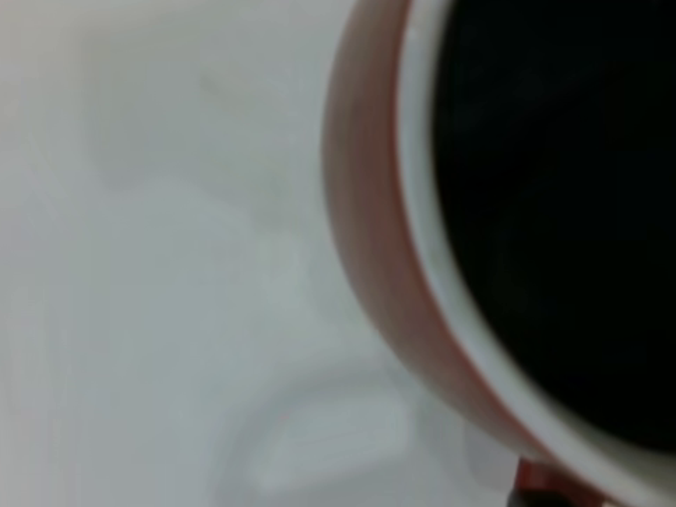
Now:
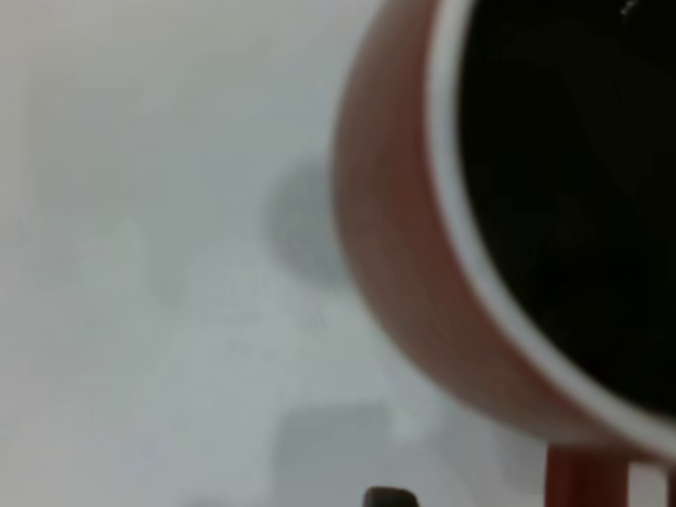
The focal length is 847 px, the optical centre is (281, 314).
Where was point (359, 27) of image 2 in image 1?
out of view
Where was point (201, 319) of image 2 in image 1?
out of view
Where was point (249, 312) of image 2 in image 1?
out of view
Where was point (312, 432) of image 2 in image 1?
out of view
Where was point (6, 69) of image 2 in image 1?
out of view
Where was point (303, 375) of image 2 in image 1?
out of view
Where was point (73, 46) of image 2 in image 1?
out of view
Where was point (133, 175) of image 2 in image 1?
out of view
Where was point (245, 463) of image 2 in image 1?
out of view
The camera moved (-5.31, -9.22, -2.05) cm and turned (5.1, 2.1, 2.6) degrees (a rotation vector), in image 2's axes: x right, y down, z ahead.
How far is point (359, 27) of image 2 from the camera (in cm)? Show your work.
Same point in image 1: out of view, so can't triangulate
Estimated depth ≈ 19.1 cm
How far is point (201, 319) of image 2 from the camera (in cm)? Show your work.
Same point in image 1: out of view, so can't triangulate
Estimated depth ≈ 19.6 cm
